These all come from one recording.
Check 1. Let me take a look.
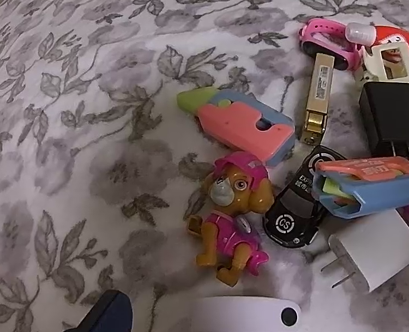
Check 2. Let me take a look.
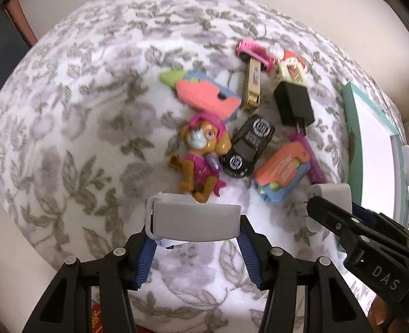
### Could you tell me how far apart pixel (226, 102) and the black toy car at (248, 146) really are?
That's roughly 53mm.

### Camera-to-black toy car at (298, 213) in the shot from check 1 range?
Around 198mm.

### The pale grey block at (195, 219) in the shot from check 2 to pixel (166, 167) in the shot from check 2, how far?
It's about 101mm.

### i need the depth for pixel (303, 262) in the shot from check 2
Roughly 67mm.

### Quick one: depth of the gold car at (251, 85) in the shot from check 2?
The depth is 181mm.

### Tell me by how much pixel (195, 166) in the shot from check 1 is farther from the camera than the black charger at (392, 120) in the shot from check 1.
by 47mm

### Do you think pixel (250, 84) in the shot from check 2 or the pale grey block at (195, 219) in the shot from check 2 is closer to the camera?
That would be the pale grey block at (195, 219) in the shot from check 2.

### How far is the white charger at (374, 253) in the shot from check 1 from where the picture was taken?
About 167mm.

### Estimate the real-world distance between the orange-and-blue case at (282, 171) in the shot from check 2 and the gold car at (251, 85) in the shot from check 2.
Around 106mm.

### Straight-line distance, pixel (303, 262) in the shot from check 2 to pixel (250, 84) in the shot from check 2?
Roughly 183mm.

